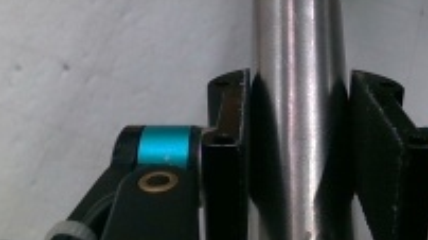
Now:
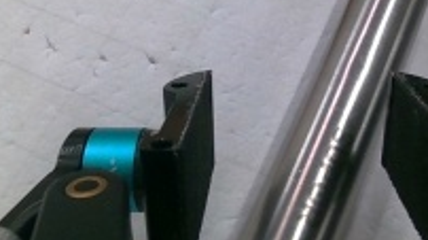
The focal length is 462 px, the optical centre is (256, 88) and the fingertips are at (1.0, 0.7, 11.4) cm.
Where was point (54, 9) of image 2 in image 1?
out of view
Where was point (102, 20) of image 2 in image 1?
[17, 30]
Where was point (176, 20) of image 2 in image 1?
[89, 26]
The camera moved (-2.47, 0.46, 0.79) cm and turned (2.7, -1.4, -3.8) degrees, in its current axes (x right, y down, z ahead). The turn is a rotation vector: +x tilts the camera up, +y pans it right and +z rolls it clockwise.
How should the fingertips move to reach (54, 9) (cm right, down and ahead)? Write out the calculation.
In image 1: out of view, so can't triangulate
Estimated depth ≈ 14.3 cm
Right of the camera = (x - centre x) · depth / focal length = (54 - 256) · 14.3 / 462 = -6.3 cm
Down from the camera = (y - centre y) · depth / focal length = (9 - 88) · 14.3 / 462 = -2.4 cm
From the fingertips = (right, down, depth) - fingertips = (-6.3, -2.4, 14.3) - (1.0, 0.7, 11.4) = (-7.3, -3.1, 2.9) cm
If I closed now, would that point be between the fingertips? no
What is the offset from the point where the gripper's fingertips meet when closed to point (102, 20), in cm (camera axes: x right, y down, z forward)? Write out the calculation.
In image 1: (17, 30)
Lens distortion: small
With the camera's turn undone = (17, 30) rotated by (-2.7, 1.4, 3.8) degrees = (36, 38)
Parallax in x = 36 - 102 = -66 px
Pixels from centre = 36 - 256 = -220 px
Depth = (focal length · move right - pixels from centre · move ahead) / parallax = (462 · (-2.47) - (-220) · 0.79) / (-66) = (-1141.14 - (-173.8)) / (-66) = -967.34 / (-66) = 14.7 cm
Right of the camera = (x - centre x) · depth / focal length = (102 - 256) · 14.7 / 462 = -4.9 cm
Down from the camera = (y - centre y) · depth / focal length = (20 - 88) · 14.7 / 462 = -2.2 cm
From the fingertips = (right, down, depth) - fingertips = (-4.9, -2.2, 14.7) - (1.0, 0.7, 11.4) = (-5.9, -2.9, 3.3) cm
If I closed now, would that point be between the fingertips? no
